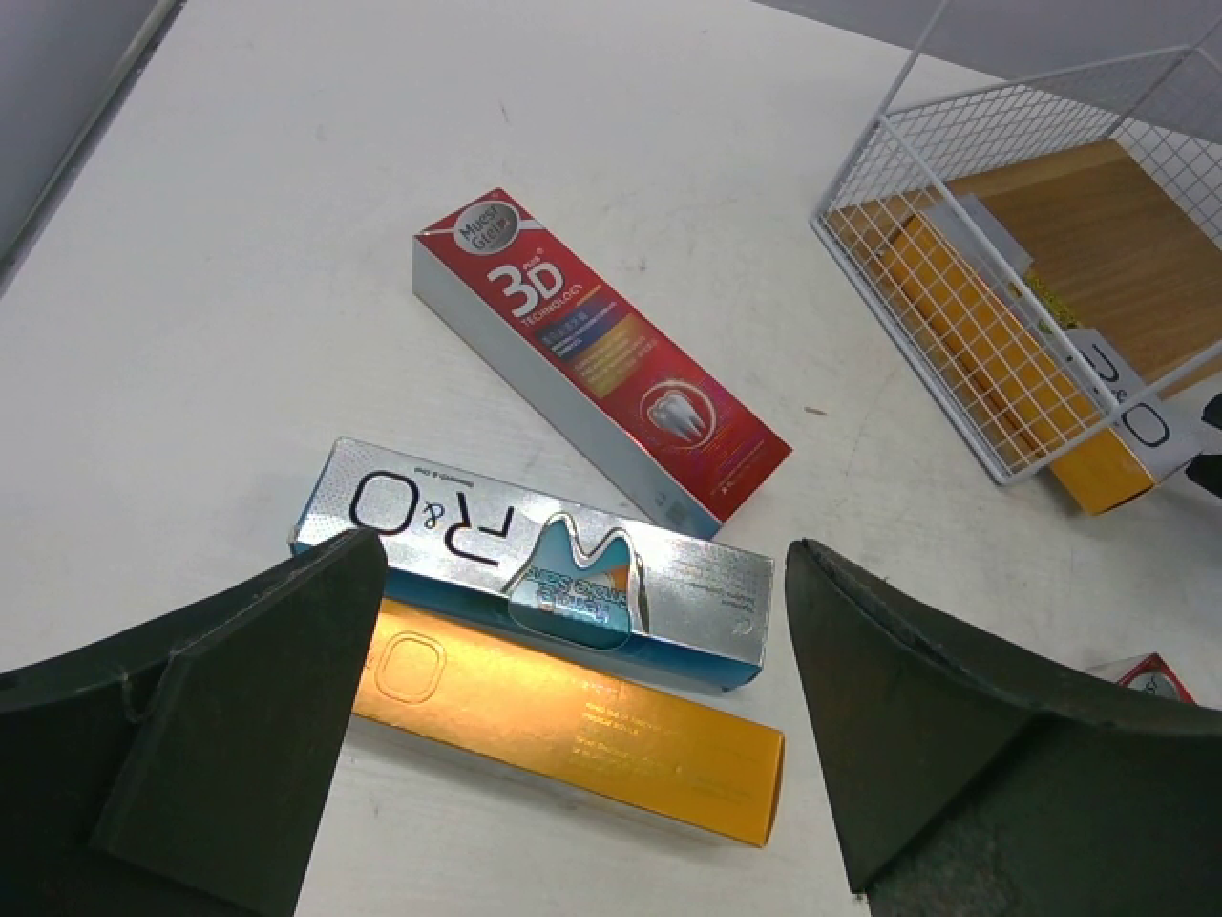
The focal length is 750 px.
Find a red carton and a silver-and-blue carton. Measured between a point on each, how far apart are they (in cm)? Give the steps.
Red carton: pixel (613, 383), depth: about 33.3 cm
Silver-and-blue carton: pixel (482, 549), depth: about 28.7 cm
Offset across the image: about 8.5 cm
Depth offset = 33.3 - 28.7 = 4.6 cm
Total distance = sqrt(offset across the image^2 + depth offset^2) = sqrt(8.5^2 + 4.6^2) = 9.7 cm
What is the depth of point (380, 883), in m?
0.266
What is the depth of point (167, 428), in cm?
32.1
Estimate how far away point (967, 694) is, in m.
0.078
